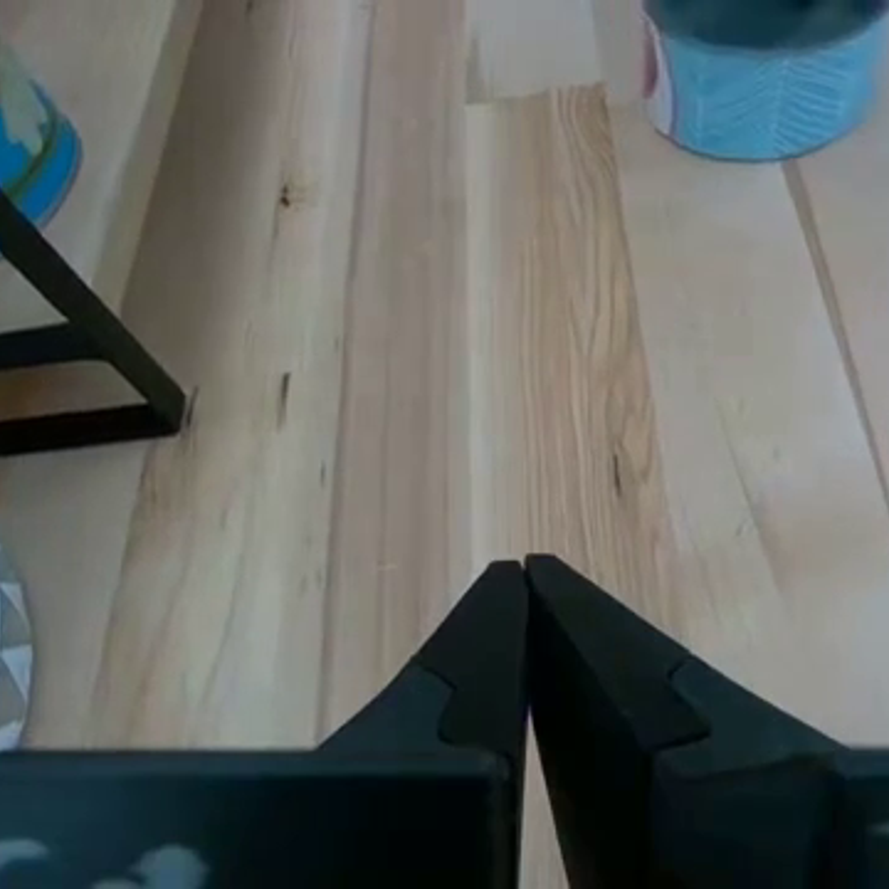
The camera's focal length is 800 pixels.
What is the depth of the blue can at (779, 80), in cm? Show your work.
Physical size ≈ 6.0 cm
Opposite edges: (645, 80), (875, 80)
Apparent size = 875 - 645 = 230 px
Depth = focal length · physical size / apparent size = 800 · 6.0 / 230 = 20.9 cm
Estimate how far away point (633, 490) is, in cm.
18.0
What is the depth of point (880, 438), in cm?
17.3
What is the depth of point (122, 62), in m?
0.227
